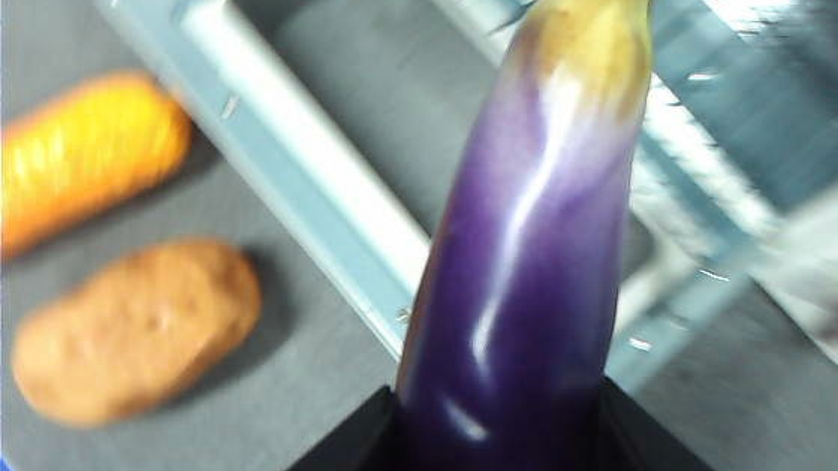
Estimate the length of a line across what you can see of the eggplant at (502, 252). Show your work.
Real size ≈ 2.7 cm
Edges: (435, 245), (619, 265)
Size in pixels = √((619 - 435)² + (265 - 245)²) = 185 px
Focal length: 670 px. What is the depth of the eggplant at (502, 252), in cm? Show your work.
Depth = focal length · real size / size in pixels = 670 · 2.7 / 185 = 9.8 cm
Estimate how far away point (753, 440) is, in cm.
33.3
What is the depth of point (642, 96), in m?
0.098
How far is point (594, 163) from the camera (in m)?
0.094
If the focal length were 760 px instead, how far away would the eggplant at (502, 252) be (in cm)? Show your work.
Depth = focal length · real size / size in pixels = 760 · 2.7 / 185 = 11.1 cm
